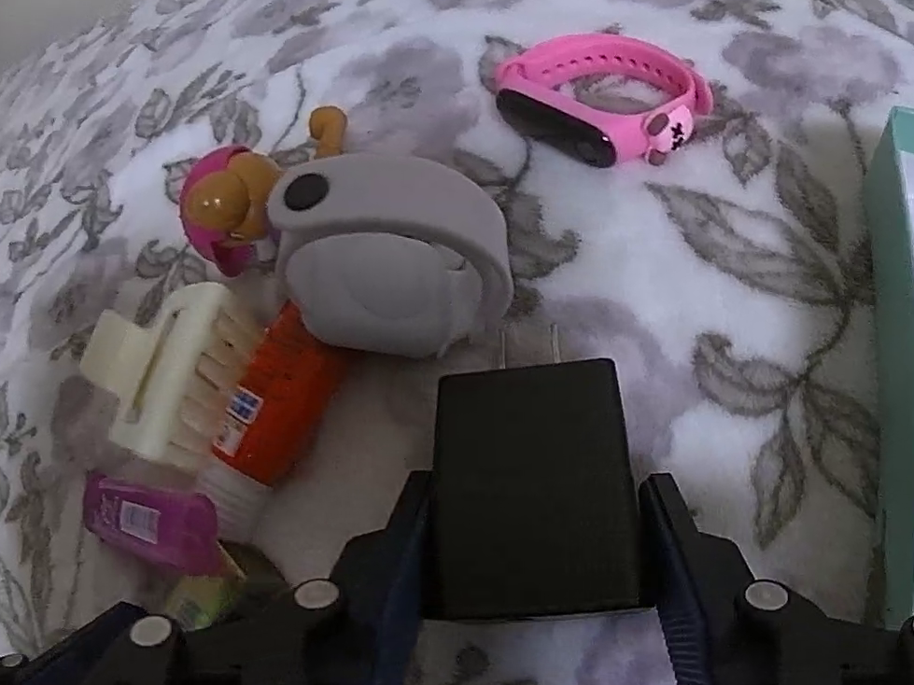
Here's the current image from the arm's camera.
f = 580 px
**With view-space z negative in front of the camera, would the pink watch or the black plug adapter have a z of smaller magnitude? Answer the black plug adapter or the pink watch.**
the black plug adapter

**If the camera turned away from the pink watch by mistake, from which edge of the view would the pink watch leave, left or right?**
right

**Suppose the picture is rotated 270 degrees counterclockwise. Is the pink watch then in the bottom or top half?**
bottom

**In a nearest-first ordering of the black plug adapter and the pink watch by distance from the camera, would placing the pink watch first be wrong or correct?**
wrong

